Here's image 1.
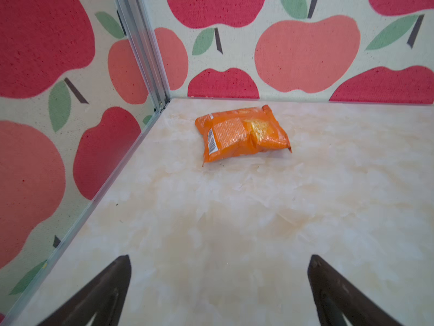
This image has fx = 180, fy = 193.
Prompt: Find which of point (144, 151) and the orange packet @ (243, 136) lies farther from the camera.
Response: point (144, 151)

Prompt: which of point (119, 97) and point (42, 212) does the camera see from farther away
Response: point (119, 97)

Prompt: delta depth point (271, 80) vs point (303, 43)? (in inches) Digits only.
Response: 2.4

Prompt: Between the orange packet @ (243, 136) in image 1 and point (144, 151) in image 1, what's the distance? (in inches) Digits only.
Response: 7.3

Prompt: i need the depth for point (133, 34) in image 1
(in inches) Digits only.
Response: 14.7

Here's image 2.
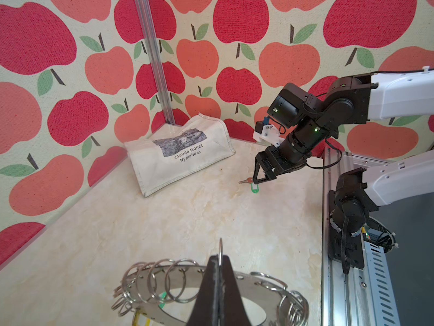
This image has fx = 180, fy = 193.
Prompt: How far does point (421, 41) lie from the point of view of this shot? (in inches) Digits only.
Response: 17.4

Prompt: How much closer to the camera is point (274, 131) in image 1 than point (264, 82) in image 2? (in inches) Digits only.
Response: 15.3

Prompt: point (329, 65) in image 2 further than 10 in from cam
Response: yep

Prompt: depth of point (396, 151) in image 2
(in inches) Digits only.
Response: 24.1

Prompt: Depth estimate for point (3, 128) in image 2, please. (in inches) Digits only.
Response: 17.1

